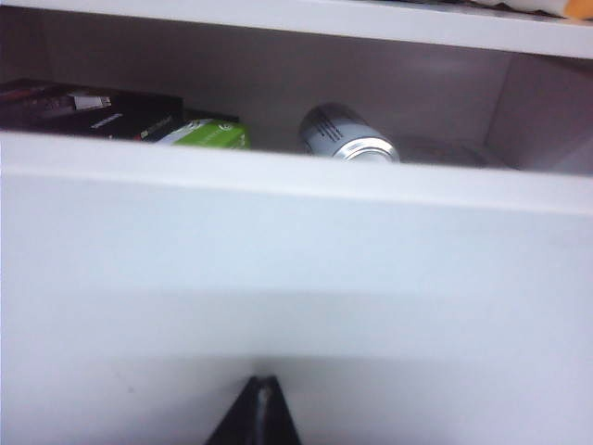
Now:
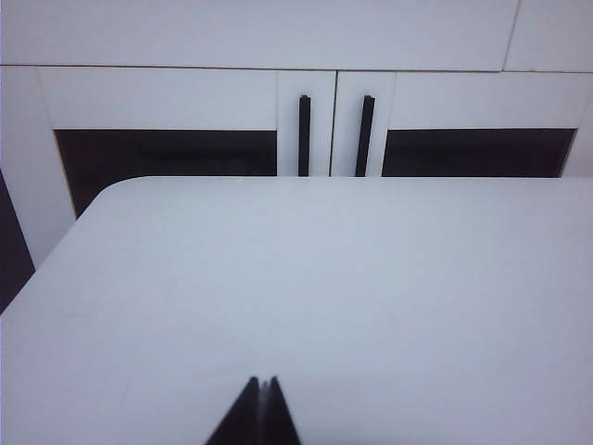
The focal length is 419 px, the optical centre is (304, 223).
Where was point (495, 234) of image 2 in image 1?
out of view
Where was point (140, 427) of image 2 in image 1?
out of view
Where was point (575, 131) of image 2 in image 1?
out of view
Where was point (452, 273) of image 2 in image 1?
out of view
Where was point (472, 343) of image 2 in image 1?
out of view
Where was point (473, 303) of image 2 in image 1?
out of view
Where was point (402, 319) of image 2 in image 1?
out of view
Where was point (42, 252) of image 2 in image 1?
out of view
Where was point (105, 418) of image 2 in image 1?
out of view
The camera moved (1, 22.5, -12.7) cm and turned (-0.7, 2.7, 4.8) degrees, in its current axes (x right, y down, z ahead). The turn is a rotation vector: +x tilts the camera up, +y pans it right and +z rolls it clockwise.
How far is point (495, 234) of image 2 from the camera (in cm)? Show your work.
In image 1: out of view, so can't triangulate
Estimated depth ≈ 39.9 cm
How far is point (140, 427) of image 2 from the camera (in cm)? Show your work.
In image 1: out of view, so can't triangulate
Estimated depth ≈ 21.7 cm
